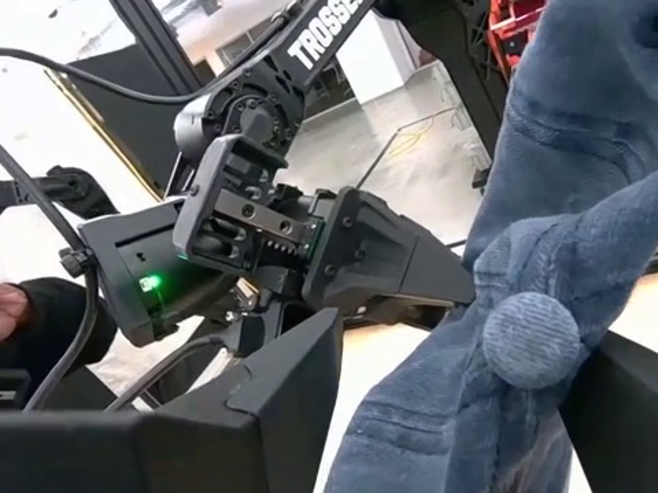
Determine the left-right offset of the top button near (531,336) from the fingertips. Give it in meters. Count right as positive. +0.011
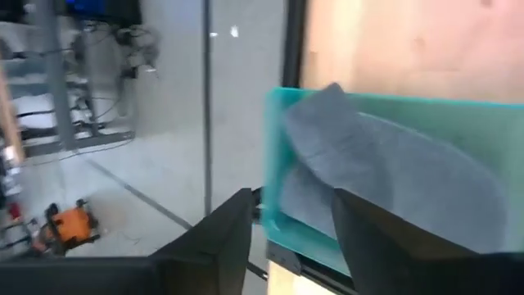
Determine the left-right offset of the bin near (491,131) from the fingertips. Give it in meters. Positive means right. +0.188
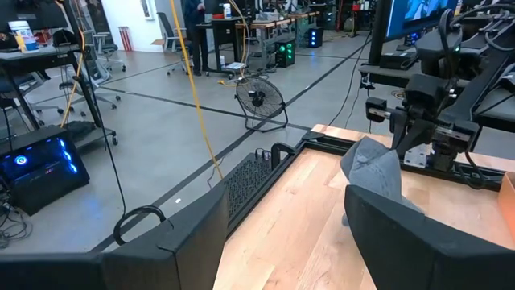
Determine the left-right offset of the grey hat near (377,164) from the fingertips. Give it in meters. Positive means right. +0.176
